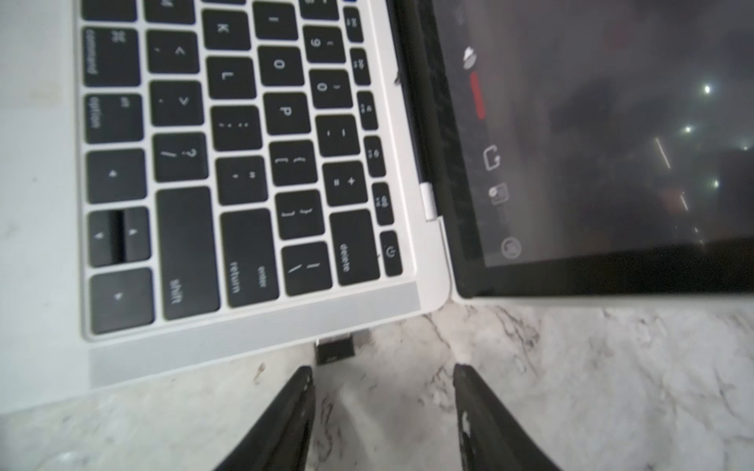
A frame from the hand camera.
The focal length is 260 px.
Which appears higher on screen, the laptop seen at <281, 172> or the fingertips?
The laptop seen at <281, 172> is higher in the frame.
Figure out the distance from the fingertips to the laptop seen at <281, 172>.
Distance is 8.1 cm.
